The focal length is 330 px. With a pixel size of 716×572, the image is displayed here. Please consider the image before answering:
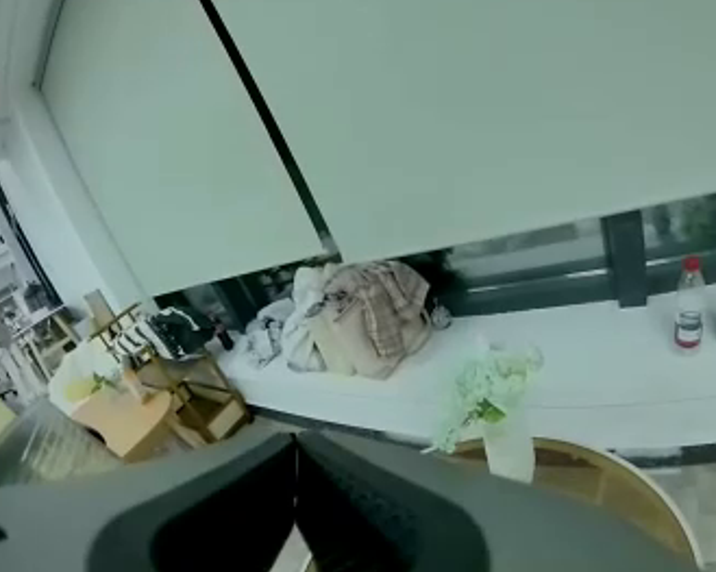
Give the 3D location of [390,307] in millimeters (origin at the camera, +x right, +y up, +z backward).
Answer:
(95, -63, -959)

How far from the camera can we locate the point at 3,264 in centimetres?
303.5

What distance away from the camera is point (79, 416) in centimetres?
128.8

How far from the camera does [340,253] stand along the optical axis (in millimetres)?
1102

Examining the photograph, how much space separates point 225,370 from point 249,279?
0.53 meters

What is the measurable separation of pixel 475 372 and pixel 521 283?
77.0 cm

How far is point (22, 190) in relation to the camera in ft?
6.33

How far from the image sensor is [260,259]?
1.28 m

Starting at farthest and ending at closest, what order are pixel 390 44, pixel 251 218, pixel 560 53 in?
pixel 251 218
pixel 390 44
pixel 560 53

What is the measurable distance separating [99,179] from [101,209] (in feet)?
0.86

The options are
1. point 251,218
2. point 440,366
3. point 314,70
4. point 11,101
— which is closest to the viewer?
point 314,70

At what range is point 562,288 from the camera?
93.7 centimetres

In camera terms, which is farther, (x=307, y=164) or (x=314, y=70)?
(x=307, y=164)

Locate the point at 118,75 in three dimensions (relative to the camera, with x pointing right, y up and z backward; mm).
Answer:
(-1068, 987, -1082)

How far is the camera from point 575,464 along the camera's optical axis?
514mm

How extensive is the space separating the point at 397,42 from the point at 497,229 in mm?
527

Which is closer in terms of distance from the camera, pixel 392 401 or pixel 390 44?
pixel 390 44

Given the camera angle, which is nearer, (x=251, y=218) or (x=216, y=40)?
(x=216, y=40)

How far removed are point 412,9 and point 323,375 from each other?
3.669 ft

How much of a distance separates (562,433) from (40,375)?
3.71 meters

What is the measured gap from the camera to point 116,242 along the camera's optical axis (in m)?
1.87

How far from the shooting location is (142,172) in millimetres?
1354

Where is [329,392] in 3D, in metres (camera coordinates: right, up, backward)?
(-0.099, -0.402, -1.204)
